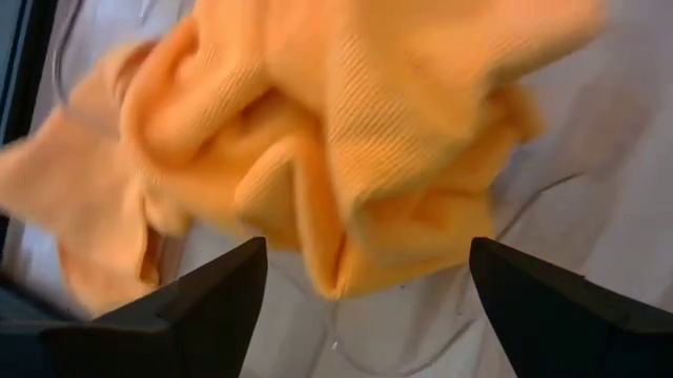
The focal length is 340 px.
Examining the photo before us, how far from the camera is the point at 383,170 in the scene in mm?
118

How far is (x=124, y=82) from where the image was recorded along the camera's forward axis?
0.823 ft

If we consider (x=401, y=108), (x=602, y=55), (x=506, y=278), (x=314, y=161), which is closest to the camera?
(x=506, y=278)

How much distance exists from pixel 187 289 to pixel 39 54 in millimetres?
396

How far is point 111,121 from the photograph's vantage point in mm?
280

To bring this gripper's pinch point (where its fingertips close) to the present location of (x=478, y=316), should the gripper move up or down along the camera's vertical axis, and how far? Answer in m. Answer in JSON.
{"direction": "down", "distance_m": 0.068}

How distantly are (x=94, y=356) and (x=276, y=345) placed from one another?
26.4 cm

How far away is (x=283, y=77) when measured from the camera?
163 millimetres

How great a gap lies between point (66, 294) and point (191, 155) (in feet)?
0.896

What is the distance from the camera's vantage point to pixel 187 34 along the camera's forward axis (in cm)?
19.5

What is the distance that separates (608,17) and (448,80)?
0.172m

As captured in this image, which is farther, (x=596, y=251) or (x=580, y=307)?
(x=596, y=251)

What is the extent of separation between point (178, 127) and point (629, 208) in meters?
0.271

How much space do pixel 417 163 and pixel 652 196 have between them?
0.621 feet

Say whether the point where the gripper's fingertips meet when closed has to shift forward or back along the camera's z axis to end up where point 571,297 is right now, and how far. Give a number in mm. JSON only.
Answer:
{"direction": "back", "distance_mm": 43}

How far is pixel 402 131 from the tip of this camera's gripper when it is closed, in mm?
42

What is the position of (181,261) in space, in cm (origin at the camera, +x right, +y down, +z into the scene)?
(-13.9, 6.1, 29.9)

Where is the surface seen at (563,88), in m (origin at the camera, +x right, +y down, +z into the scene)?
(0.144, -0.067, 0.218)

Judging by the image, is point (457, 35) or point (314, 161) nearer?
point (457, 35)

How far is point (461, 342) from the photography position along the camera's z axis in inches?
9.52

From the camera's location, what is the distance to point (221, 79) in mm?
169

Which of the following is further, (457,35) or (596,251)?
(596,251)

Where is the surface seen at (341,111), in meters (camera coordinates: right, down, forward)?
(0.001, -0.028, 0.118)

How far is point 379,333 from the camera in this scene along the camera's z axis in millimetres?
257

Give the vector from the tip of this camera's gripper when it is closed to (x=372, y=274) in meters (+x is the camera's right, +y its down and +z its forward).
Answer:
(0.006, 0.020, 0.054)

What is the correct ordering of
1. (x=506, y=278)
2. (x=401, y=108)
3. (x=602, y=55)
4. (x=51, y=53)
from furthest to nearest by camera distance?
(x=51, y=53) → (x=602, y=55) → (x=401, y=108) → (x=506, y=278)

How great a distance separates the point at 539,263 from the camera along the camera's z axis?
0.085 m
